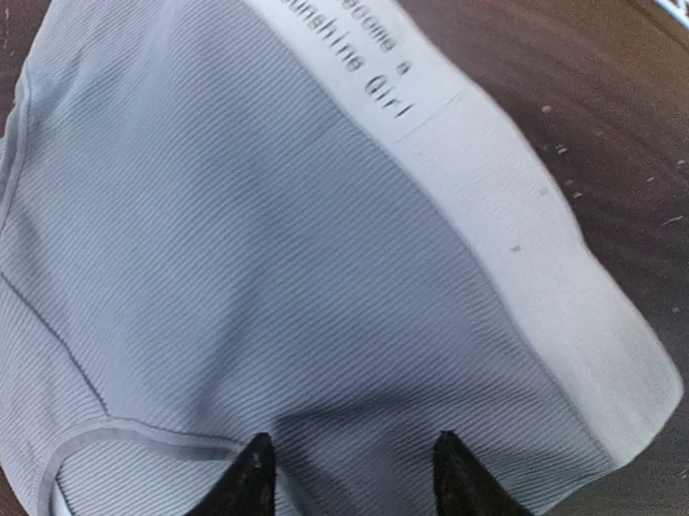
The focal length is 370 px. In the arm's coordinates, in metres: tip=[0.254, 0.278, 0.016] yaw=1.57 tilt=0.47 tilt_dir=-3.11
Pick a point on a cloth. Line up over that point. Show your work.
Cloth: pixel (278, 226)
Where the gripper would land: (355, 442)
Gap right in the picture ≈ -0.021 m
Gap up in the picture ≈ 0.064 m
Picture right, in the arm's axes = (cos(yaw), sin(yaw)) = (cos(1.57), sin(1.57)) = (0.001, 1.000)
Picture up, in the arm's axes = (-sin(yaw), cos(yaw)) = (-1.000, 0.001)
Move = gap right × picture right + gap up × picture up = -0.021 × (0.001, 1.000) + 0.064 × (-1.000, 0.001) = (-0.064, -0.021) m
Goal = tip + move = (0.254, 0.278) + (-0.064, -0.021) = (0.190, 0.257) m
Length of the move = √((-0.064)² + (-0.021)²) = 0.067 m
Lined up before moving (within 0.02 m)? 0.067 ≥ 0.02, so no
